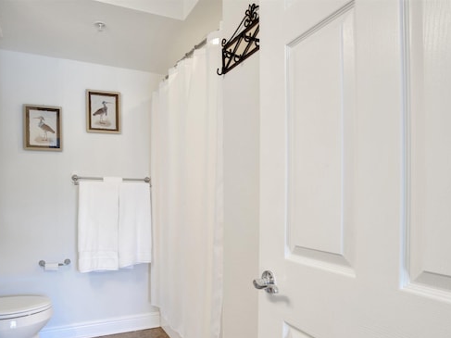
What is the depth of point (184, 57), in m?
1.928
